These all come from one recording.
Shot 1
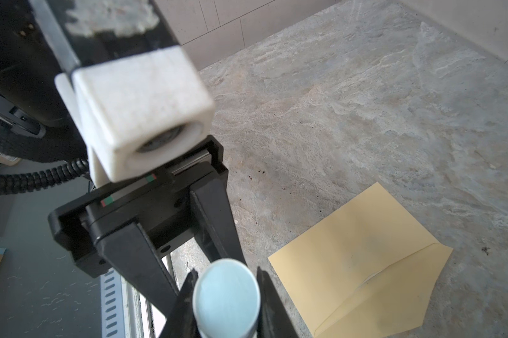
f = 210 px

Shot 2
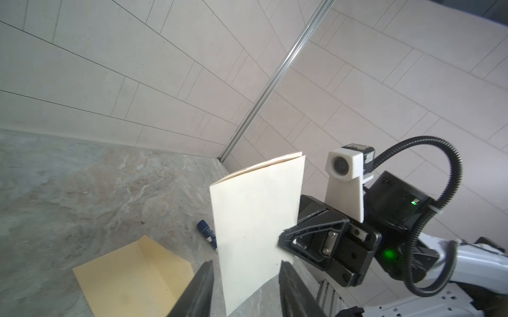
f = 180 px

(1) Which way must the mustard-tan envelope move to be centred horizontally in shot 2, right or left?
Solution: right
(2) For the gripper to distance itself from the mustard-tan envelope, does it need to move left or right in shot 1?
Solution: left
